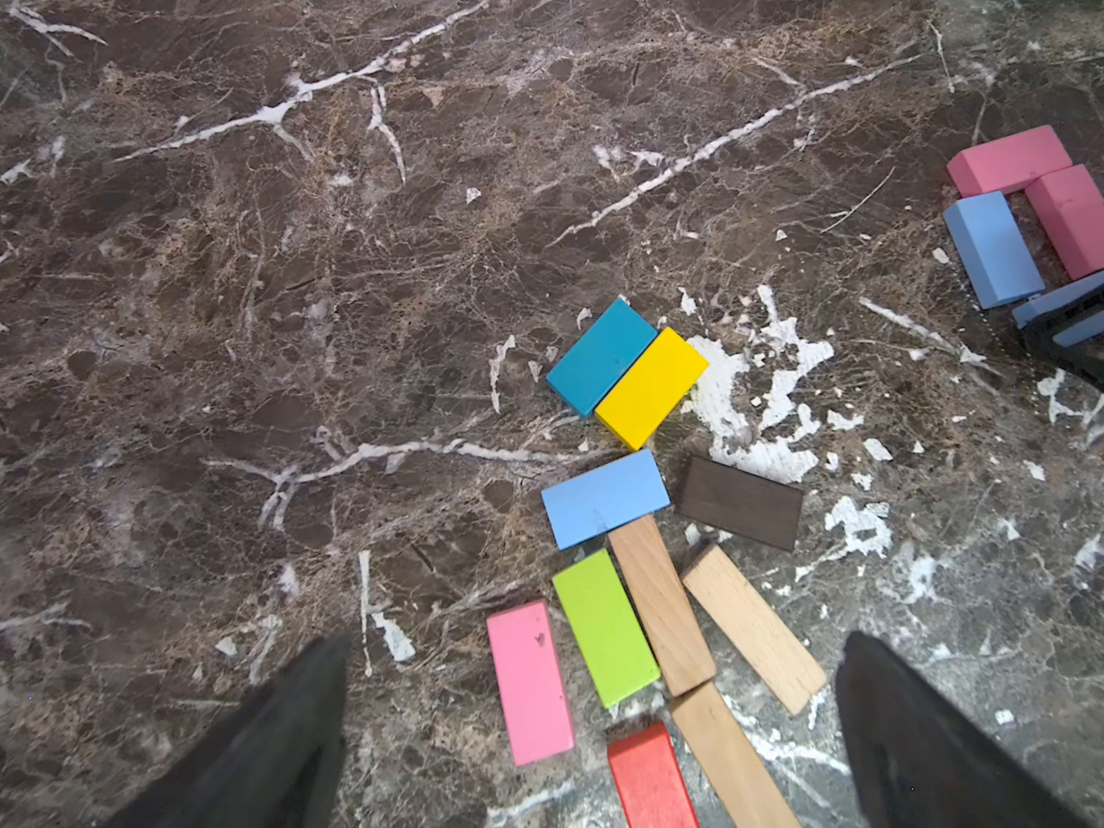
the green block at x=617, y=653 width estimate: 3 centimetres
